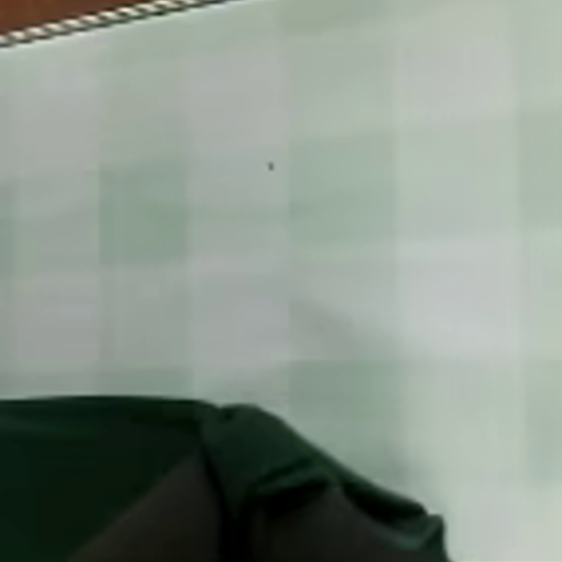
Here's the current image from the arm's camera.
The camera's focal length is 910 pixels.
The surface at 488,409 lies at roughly 305mm from the camera.
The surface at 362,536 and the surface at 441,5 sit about 229mm from each other.
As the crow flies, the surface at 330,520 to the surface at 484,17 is 221mm.
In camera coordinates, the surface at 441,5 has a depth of 322mm.
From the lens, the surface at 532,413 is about 300mm away.
